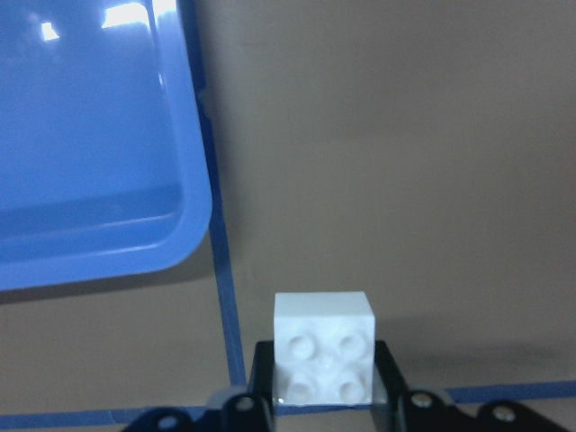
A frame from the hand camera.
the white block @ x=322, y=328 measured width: 32 millimeters
